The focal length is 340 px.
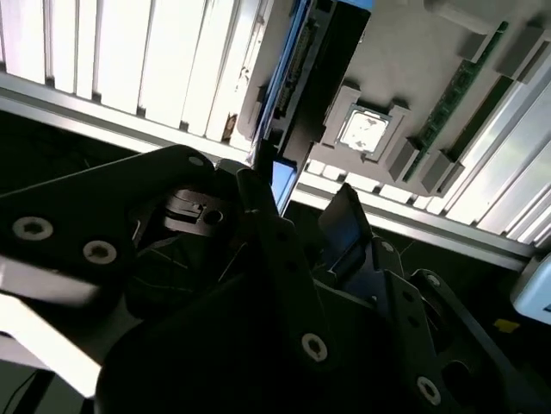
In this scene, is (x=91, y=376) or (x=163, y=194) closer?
(x=91, y=376)

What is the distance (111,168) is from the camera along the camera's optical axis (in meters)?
0.09

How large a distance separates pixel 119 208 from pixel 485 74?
0.996 ft

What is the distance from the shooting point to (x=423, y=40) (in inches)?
10.36

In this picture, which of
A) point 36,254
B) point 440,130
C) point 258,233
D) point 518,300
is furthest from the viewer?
point 518,300

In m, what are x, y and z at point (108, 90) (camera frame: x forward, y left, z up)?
(0.295, 0.145, 0.100)

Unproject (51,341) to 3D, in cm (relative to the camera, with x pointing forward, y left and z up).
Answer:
(6.4, 4.3, -2.6)

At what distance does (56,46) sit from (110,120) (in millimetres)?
69

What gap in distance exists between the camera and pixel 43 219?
67 millimetres

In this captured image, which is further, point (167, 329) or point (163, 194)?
point (163, 194)

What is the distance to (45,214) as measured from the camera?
0.224 ft

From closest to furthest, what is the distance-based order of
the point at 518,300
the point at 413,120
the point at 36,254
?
the point at 36,254
the point at 413,120
the point at 518,300

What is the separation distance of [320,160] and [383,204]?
89 millimetres

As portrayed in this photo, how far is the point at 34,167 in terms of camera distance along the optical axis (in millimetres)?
1253

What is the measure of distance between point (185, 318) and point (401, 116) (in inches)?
10.61

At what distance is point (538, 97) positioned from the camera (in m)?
0.29

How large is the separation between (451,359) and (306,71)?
0.11m

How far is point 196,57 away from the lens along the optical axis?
0.28 meters

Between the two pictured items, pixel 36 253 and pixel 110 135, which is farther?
pixel 110 135

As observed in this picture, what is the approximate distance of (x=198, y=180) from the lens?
0.10 m

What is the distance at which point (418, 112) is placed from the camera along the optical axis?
11.52 inches

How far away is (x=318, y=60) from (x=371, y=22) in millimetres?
157

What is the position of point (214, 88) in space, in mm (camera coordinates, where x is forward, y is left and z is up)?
(293, 51, 101)
